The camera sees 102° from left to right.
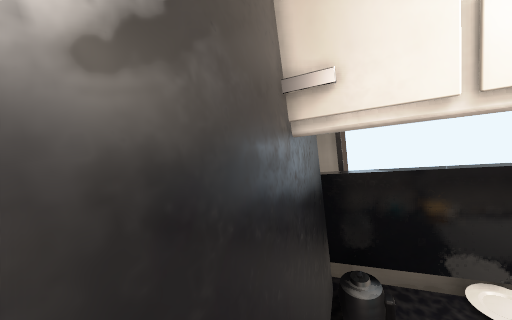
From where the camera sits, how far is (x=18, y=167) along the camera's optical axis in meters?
0.113

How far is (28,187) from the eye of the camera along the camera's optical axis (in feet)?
0.380

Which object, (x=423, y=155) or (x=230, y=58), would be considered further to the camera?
(x=423, y=155)

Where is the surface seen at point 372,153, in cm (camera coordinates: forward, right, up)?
(132.7, 73.8, 4.1)

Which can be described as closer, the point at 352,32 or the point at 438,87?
the point at 438,87

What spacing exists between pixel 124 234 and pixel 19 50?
13.0cm

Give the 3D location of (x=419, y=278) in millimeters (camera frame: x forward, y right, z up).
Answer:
(1380, 1077, -781)

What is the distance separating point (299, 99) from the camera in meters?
0.596

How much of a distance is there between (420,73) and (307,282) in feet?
2.167

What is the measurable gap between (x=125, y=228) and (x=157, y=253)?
41 millimetres

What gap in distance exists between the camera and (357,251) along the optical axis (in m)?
1.316

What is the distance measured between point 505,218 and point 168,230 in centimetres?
152.4

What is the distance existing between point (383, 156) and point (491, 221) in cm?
55.8

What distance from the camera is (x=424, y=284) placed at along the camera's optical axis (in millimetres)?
1376

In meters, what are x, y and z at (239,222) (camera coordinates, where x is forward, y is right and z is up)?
(0.318, -0.025, -0.095)

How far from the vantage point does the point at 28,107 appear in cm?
11.8

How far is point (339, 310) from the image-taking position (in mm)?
1093

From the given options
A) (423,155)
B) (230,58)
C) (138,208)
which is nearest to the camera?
(138,208)

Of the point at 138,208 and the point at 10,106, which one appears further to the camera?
the point at 138,208

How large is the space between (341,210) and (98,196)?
4.446 ft

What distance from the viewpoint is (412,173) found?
1115mm

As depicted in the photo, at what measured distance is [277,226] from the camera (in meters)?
0.466

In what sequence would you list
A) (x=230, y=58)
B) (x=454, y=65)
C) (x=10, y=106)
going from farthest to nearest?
(x=454, y=65) > (x=230, y=58) > (x=10, y=106)
